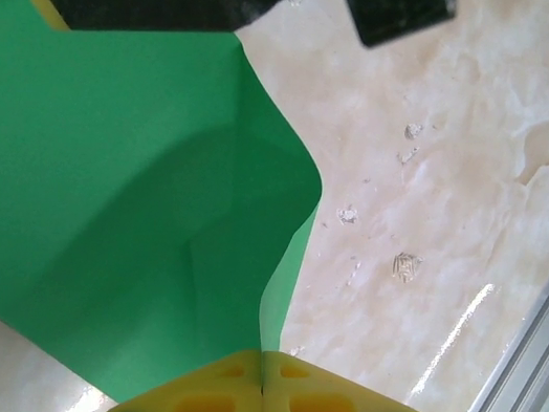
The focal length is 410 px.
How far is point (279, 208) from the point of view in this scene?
13.8 cm

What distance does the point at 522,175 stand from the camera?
21.9 cm

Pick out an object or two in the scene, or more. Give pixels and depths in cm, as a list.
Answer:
- paper (122, 176): 11.1 cm

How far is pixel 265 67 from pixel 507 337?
0.204 meters

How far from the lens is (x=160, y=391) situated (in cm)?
7.0

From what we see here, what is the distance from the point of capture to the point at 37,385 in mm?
106

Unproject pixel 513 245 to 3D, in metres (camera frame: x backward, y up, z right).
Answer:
(-0.223, -0.021, 0.128)

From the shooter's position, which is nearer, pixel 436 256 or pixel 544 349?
pixel 436 256

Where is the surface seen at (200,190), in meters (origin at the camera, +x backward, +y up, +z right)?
(-0.124, 0.005, -0.022)

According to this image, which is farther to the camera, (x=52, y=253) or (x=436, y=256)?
(x=436, y=256)

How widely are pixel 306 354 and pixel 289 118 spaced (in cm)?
8.7

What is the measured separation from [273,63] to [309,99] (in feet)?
0.058

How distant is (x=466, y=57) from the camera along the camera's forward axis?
7.23 inches

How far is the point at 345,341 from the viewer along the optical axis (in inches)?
6.46

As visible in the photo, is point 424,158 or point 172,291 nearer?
point 172,291

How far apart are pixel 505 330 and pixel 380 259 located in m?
0.114

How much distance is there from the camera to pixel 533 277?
0.238 metres

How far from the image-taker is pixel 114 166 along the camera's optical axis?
0.110 m
